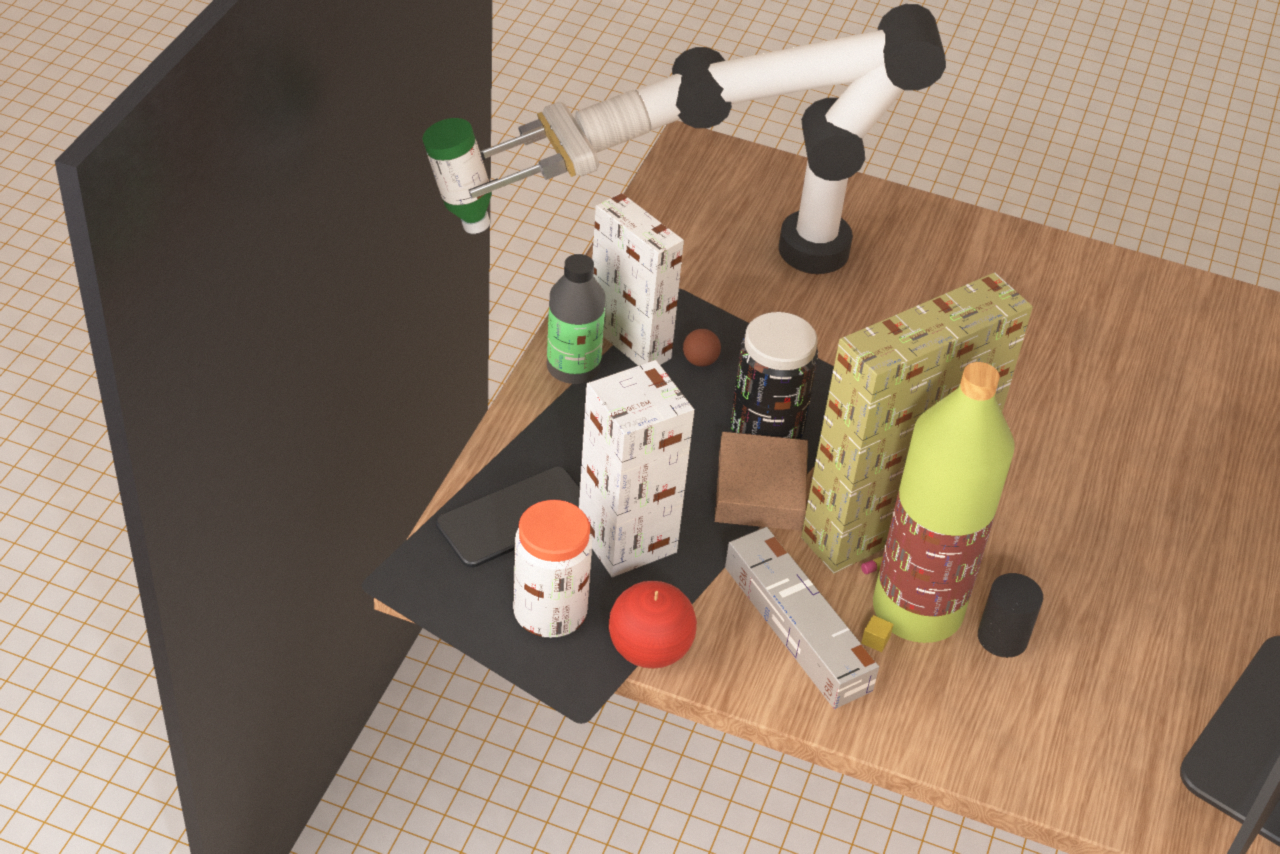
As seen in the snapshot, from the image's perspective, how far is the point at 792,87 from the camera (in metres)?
2.038

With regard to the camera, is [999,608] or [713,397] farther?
[713,397]

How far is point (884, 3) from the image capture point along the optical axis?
409.5 centimetres

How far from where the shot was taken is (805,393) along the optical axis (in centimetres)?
190.5

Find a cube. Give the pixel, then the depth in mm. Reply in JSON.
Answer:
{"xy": [877, 633], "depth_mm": 1775}

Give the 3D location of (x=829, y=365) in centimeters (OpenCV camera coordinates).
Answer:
(20.3, -6.6, 204.9)

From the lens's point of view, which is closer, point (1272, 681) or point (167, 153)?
point (167, 153)

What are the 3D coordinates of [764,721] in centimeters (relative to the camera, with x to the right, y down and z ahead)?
(11.2, 26.5, 172.4)

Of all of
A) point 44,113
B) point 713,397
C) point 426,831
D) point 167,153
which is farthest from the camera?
point 44,113

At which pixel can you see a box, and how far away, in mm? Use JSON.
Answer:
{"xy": [637, 279], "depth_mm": 1953}

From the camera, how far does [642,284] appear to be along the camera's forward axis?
1950mm

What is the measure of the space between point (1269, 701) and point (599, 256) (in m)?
0.789

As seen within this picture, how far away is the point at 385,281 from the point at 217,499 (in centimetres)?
39.4

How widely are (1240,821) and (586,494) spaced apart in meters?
0.657

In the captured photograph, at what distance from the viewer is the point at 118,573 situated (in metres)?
2.895

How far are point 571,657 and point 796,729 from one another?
0.216 m

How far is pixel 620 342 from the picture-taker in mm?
2034

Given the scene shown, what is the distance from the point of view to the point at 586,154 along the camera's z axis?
6.701 ft

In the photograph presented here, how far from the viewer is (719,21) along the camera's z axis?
400.8cm
